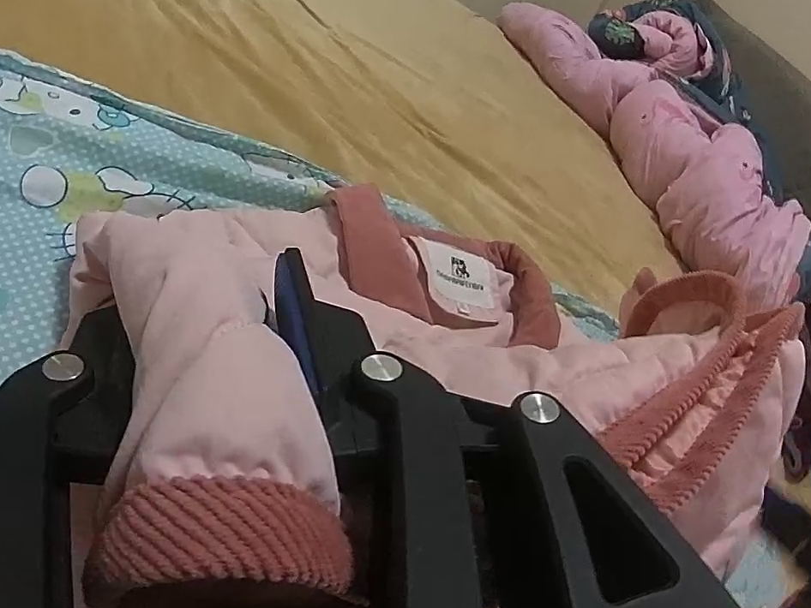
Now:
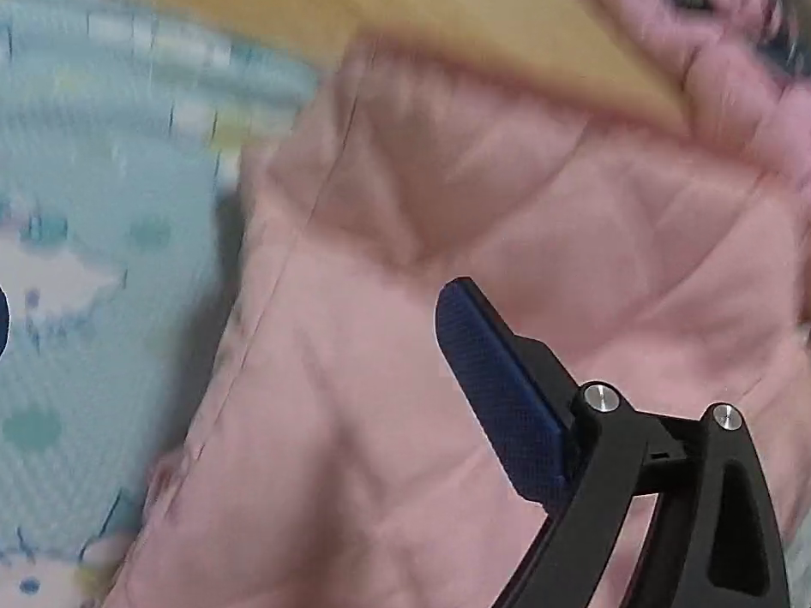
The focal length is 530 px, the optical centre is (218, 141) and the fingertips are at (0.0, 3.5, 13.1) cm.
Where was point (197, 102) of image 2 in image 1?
[50, 168]
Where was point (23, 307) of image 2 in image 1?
out of view
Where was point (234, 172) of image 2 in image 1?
[79, 243]
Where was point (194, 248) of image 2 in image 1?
[27, 321]
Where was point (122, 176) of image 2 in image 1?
out of view
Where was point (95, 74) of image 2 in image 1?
out of view
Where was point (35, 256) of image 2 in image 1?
out of view
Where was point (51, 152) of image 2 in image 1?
out of view
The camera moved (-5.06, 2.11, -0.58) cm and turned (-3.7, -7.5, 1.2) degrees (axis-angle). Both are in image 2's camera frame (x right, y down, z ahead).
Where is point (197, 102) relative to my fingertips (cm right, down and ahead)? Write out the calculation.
In image 1: (50, 168)
Lens distortion: too large to triangulate
Depth ~ 35.9 cm
Right of the camera = (x - centre x) * depth / focal length = (197 - 218) * 35.9 / 530 = -1.4 cm
Down from the camera = (y - centre y) * depth / focal length = (102 - 141) * 35.9 / 530 = -2.6 cm
From the fingertips = (right, down, depth) - fingertips = (-1.4, -2.6, 35.9) - (0.0, 3.5, 13.1) = (-1.4, -6.1, 22.8) cm
Between the fingers? no
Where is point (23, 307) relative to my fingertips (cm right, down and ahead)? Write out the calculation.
In image 1: out of view, so can't triangulate
Depth ~ 22.3 cm
Right of the camera ~ -9.0 cm
Down from the camera ~ 7.7 cm
From the fingertips = (right, down, depth) - fingertips = (-9.0, 7.7, 22.3) - (0.0, 3.5, 13.1) = (-9.0, 4.2, 9.2) cm
Between the fingers? no
